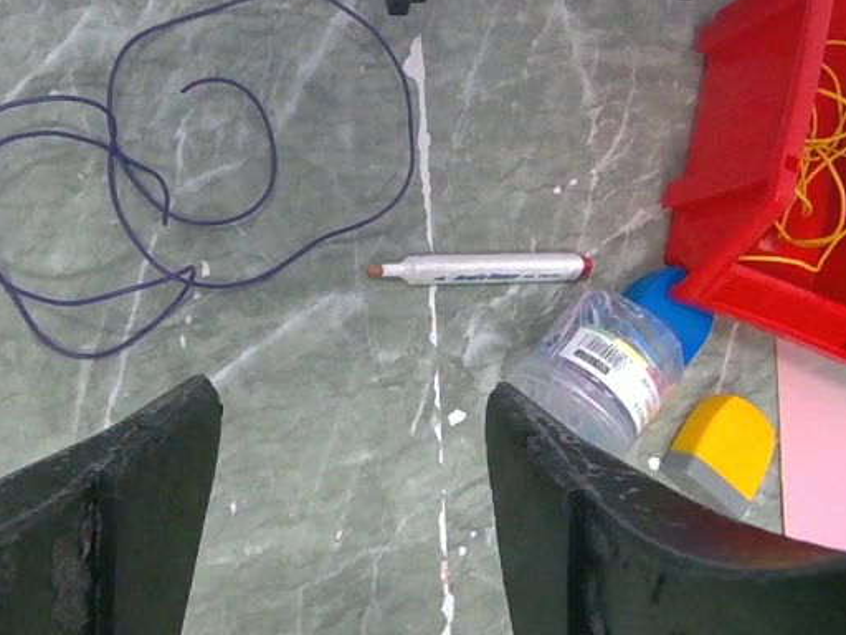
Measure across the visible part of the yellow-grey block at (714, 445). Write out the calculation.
Actual size ≈ 4.8 cm
Edges: (681, 426), (766, 475)
Size in pixels = √((766 - 681)² + (475 - 426)²) = 98 px
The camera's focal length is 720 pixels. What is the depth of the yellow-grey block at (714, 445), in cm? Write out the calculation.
Distance from the camera = focal length · actual size / size in pixels = 720 · 4.8 / 98 = 35.3 cm
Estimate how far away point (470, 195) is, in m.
0.335
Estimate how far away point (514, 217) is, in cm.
34.2
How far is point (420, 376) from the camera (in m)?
0.321
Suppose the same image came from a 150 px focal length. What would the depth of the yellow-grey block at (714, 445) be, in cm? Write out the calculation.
Distance from the camera = focal length · actual size / size in pixels = 150 · 4.8 / 98 = 7.3 cm
